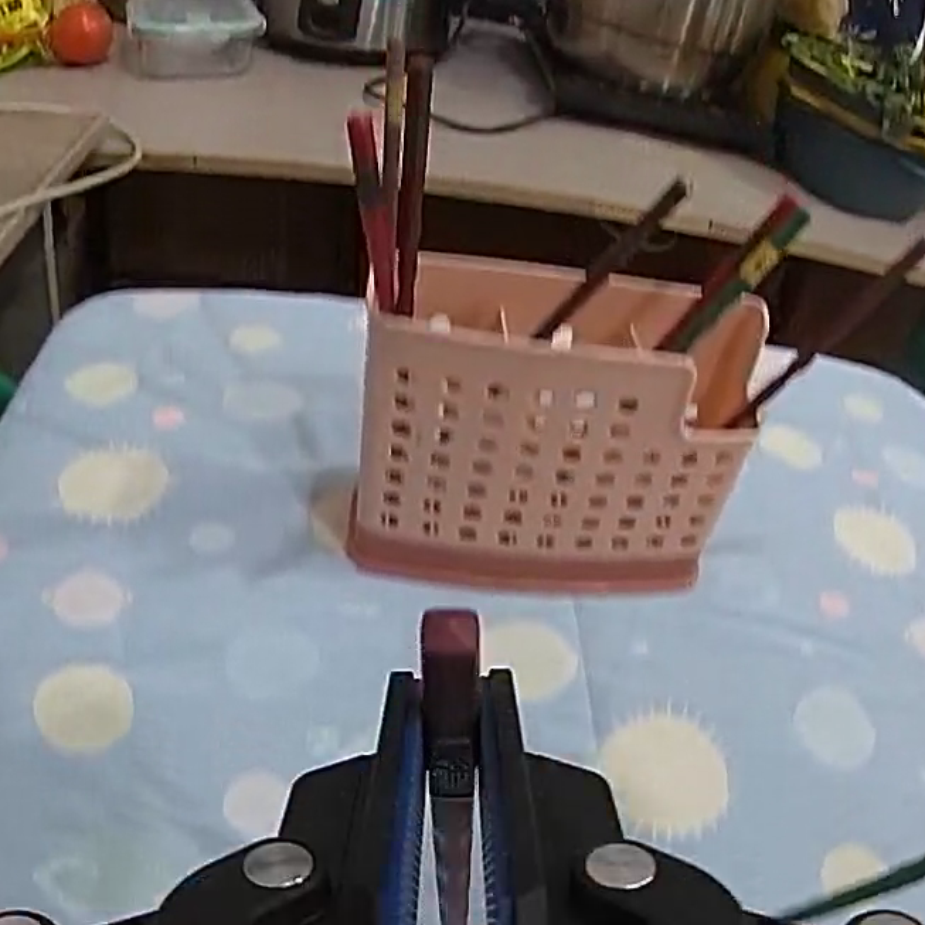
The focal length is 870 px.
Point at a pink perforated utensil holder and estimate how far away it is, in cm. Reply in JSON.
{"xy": [514, 466], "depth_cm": 39.0}
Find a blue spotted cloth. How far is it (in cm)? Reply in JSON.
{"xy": [145, 633], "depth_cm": 38.3}
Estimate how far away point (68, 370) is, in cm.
52.2
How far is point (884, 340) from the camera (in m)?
1.018
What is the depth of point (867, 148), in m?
0.822
